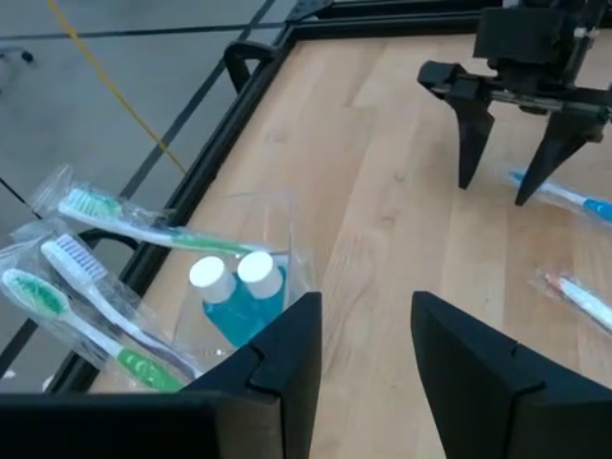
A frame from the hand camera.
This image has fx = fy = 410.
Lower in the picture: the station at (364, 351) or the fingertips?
the station at (364, 351)
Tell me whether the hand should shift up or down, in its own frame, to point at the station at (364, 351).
down
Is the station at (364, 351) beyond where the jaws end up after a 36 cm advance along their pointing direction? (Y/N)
N
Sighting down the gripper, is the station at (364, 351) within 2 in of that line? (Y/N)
N
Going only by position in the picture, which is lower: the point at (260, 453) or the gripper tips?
the point at (260, 453)
